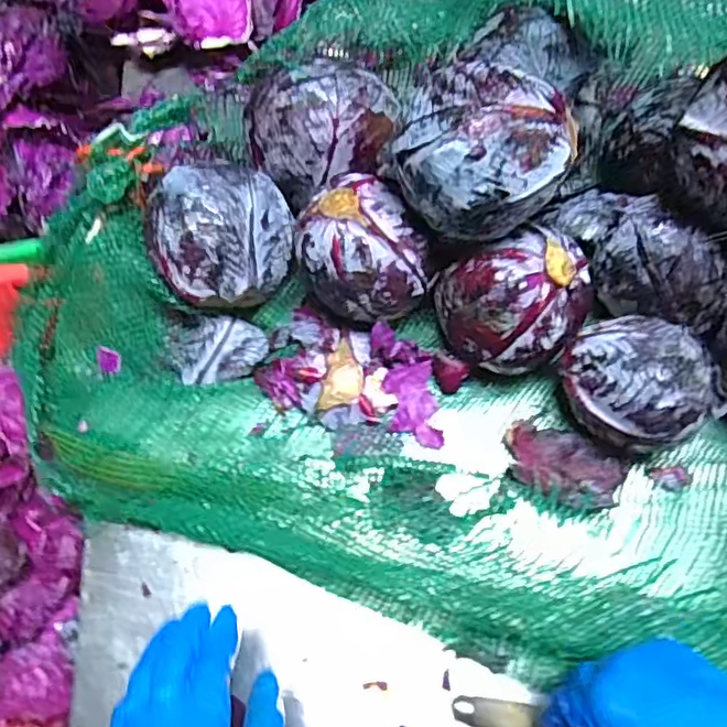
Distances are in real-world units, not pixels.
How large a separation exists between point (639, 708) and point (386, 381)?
27.8 cm

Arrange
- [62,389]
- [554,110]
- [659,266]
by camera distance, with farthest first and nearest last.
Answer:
1. [62,389]
2. [659,266]
3. [554,110]

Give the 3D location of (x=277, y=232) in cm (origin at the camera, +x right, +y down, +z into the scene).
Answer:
(-6.8, -10.2, 50.5)

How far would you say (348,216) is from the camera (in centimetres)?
46.6

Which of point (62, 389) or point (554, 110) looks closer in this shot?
point (554, 110)

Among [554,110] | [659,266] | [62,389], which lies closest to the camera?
[554,110]

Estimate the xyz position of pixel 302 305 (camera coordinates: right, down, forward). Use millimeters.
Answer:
(-53, -50, 560)

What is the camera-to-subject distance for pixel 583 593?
429mm

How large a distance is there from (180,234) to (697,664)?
431mm

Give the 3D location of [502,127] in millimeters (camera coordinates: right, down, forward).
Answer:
(87, -148, 404)

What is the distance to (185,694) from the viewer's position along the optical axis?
1.121ft

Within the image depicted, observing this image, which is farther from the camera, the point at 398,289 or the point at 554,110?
the point at 398,289

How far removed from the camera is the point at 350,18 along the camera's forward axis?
1.683 feet

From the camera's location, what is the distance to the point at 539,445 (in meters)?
0.503

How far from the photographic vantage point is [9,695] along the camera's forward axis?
0.789 m

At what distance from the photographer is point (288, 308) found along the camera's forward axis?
1.829 ft

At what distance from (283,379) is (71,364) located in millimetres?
179

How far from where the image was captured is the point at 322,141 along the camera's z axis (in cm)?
50.8

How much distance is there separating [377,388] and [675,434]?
8.59 inches

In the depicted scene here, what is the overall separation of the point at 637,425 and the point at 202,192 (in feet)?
1.166

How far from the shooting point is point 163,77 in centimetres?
68.2

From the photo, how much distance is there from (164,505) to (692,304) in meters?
0.419
